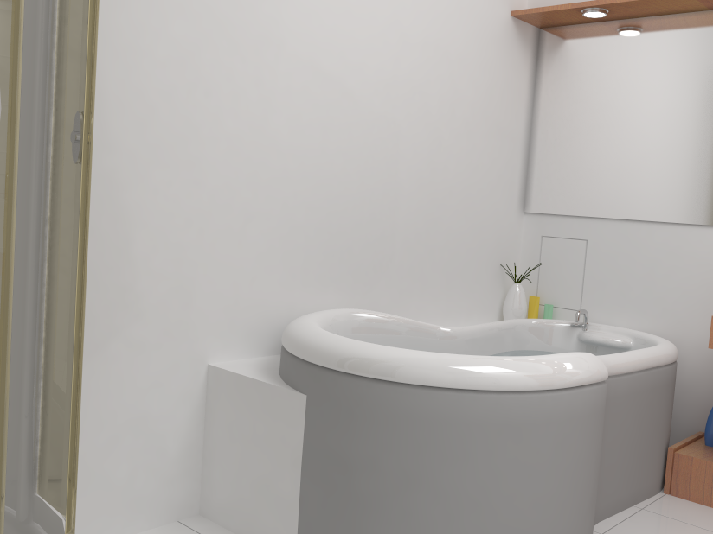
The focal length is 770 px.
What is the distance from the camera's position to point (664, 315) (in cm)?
328

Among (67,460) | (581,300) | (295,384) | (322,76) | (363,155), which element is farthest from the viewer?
(581,300)

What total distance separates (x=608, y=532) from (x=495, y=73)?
6.49 feet

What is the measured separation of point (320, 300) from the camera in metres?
2.76

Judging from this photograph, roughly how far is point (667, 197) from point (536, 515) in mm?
1787

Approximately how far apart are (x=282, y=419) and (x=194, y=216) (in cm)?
66

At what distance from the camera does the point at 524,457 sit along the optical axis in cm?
197

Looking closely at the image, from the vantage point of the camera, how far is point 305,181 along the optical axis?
8.68 feet

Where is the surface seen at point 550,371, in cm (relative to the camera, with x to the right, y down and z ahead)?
(51, 27, 199)

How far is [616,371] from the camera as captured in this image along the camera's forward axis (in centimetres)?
257

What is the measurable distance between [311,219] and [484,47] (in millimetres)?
1260

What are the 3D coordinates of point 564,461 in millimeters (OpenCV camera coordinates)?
(556, 521, 2040)

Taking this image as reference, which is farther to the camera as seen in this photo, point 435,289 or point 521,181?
point 521,181

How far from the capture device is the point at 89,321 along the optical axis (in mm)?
2119

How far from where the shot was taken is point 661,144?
327 centimetres

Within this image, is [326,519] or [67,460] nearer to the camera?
[67,460]

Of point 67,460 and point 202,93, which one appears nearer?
point 67,460

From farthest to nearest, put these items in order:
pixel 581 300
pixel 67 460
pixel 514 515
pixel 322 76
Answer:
1. pixel 581 300
2. pixel 322 76
3. pixel 514 515
4. pixel 67 460

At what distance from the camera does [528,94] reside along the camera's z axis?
3.64 meters

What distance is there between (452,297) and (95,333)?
1.68 meters

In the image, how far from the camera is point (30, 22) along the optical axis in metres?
1.76

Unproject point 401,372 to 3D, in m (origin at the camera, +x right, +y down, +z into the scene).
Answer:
(0.12, 0.27, 1.95)

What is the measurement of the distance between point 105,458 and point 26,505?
1.38 feet
